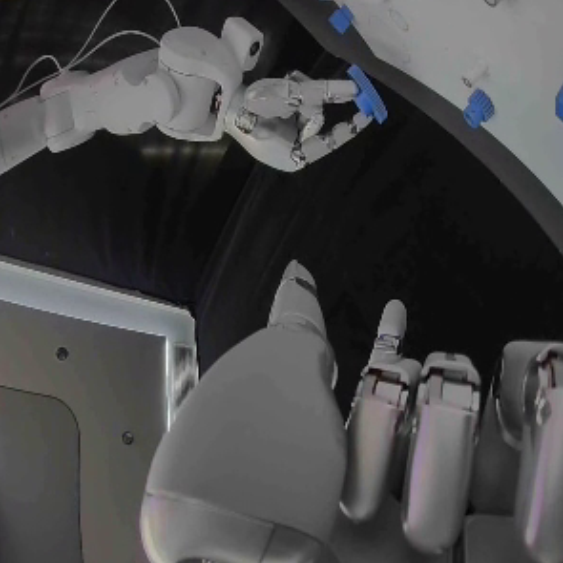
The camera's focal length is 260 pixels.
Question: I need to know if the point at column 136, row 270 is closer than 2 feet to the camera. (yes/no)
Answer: no

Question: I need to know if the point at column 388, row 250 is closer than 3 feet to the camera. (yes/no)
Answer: yes

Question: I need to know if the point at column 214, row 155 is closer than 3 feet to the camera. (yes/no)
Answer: no

